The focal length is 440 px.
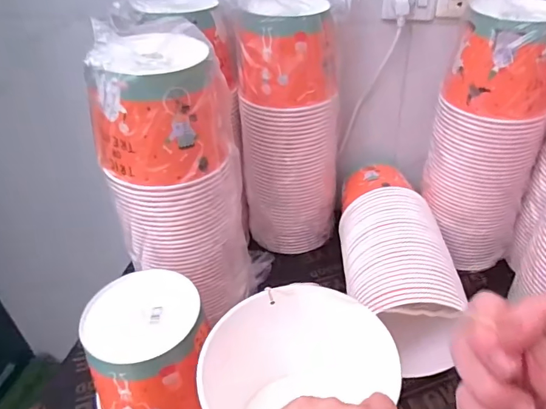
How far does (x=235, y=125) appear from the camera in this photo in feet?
2.487

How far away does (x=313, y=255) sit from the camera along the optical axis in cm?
83.8

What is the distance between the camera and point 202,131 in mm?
521

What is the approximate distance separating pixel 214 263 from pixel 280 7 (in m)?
0.365

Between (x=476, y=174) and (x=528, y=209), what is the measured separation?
0.126m

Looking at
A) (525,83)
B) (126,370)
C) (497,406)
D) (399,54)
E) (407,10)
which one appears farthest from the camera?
(399,54)

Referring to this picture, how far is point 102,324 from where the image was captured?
1.631 feet

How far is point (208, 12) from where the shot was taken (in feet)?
2.178

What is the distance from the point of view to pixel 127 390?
0.475 meters

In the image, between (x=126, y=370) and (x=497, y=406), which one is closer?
(x=497, y=406)

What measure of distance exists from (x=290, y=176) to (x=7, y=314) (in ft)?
4.096

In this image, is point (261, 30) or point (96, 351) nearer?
point (96, 351)

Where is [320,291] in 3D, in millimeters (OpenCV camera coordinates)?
(47, 83, 422)

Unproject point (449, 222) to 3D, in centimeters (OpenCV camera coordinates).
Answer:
(30.5, 3.1, 74.4)

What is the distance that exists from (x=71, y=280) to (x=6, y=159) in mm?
504

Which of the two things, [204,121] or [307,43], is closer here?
[204,121]

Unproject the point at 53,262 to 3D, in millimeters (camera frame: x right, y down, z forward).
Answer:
(-774, 204, 1603)

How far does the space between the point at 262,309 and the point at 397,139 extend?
0.531 metres

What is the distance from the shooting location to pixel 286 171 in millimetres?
711

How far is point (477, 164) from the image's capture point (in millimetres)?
666

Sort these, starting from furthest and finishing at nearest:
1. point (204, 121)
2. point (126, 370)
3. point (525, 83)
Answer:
point (525, 83)
point (204, 121)
point (126, 370)

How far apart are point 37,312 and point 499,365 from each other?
1700 mm

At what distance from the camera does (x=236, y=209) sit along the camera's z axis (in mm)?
625
